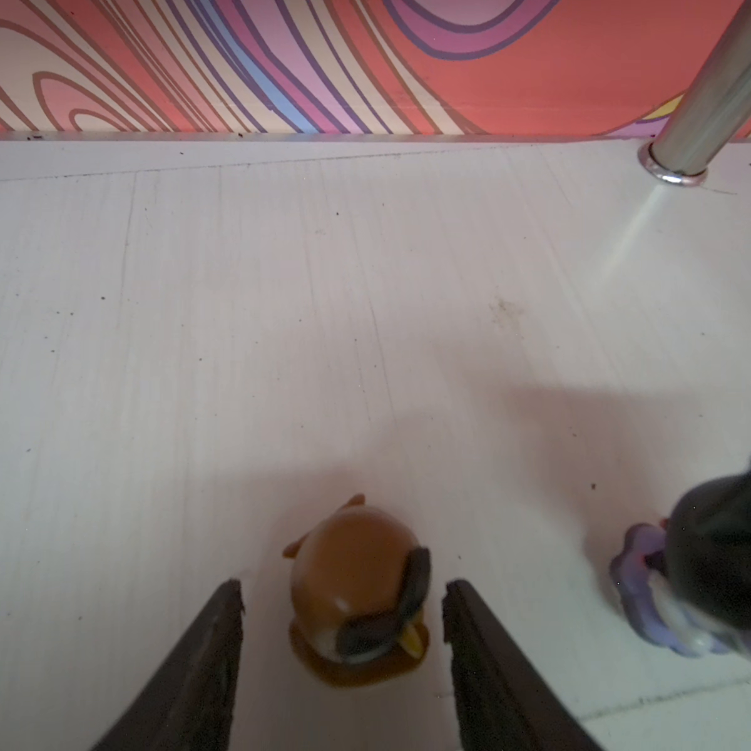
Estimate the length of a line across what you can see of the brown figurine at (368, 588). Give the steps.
Real size ≈ 2.6 cm
Opposite edges: (291, 595), (428, 584)
Size in pixels = √((428 - 291)² + (595 - 584)²) = 137 px
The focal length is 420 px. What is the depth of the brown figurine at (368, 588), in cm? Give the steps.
Distance from the camera = focal length · real size / size in pixels = 420 · 2.6 / 137 = 8.0 cm
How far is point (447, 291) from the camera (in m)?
0.160
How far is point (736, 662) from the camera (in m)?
0.106
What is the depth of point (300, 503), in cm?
12.0
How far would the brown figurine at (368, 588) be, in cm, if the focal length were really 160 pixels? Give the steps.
Distance from the camera = focal length · real size / size in pixels = 160 · 2.6 / 137 = 3.0 cm
